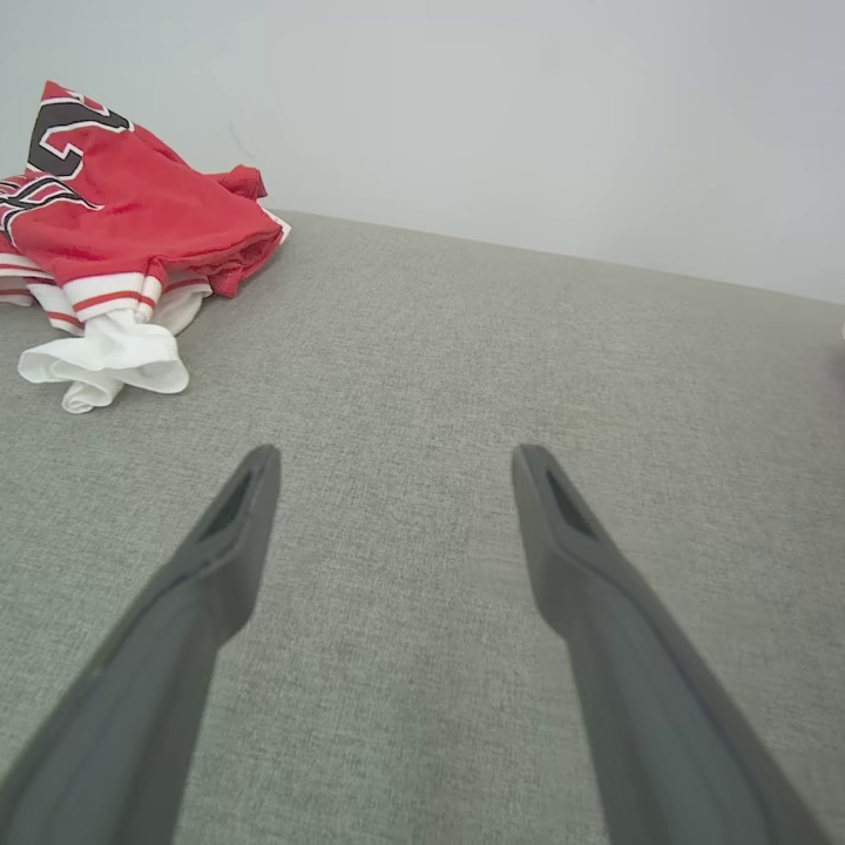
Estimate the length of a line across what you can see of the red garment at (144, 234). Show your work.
True size ≈ 15.1 cm
Edge pixels: (10, 177), (244, 277)
Apparent size = √((244 - 10)² + (277 - 177)²) = 254 px
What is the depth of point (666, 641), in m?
0.07
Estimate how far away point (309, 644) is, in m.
0.18
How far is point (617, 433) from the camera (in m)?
0.25
